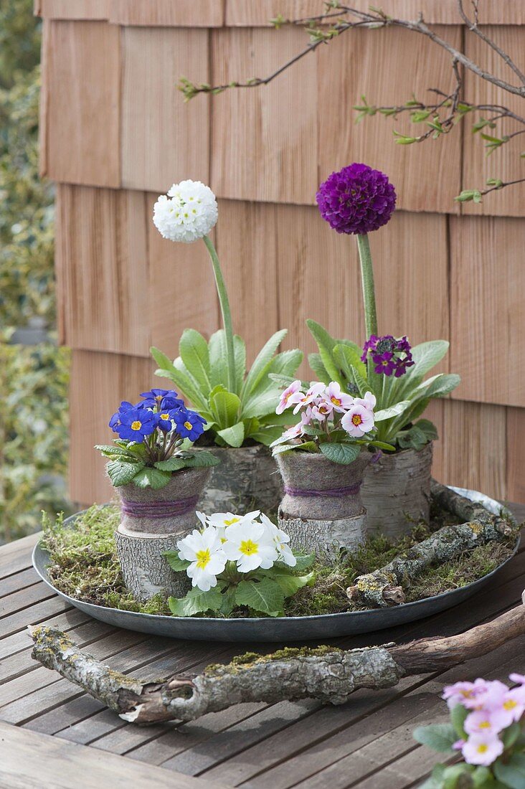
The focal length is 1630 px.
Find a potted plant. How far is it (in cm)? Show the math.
Location: (383, 362)
Opposite edges: (348, 166), (408, 529)
Size in the image = sqrt((408 - 348)^2 + (529 - 166)^2) = 368 px
Physical size: about 35.2 cm
Depth = focal length * physical size / size in the image = 1630 * 35.2 / 368 = 155.9 cm
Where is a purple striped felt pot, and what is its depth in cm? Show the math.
Location: (163, 504)
Opposite edges: (120, 521), (209, 478)
Size in the image = sqrt((209 - 120)^2 + (521 - 478)^2) = 99 px
Physical size: about 8.5 cm
Depth = focal length * physical size / size in the image = 1630 * 8.5 / 99 = 139.9 cm
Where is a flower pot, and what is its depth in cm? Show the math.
Location: (156, 531)
Opposite edges: (138, 598), (175, 472)
Size in the image = sqrt((175 - 138)^2 + (598 - 472)^2) = 131 px
Physical size: about 11.5 cm
Depth = focal length * physical size / size in the image = 1630 * 11.5 / 131 = 143.1 cm
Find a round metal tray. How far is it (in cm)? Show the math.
Location: (281, 624)
Opposite edges: (52, 589), (490, 581)
Size in the image = sqrt((490 - 52)^2 + (589 - 581)^2) = 438 px
Physical size: about 37.1 cm
Depth = focal length * physical size / size in the image = 1630 * 37.1 / 438 = 138.1 cm
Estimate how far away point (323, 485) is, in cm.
144.7
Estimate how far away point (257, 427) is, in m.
1.581
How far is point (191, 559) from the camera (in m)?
1.385
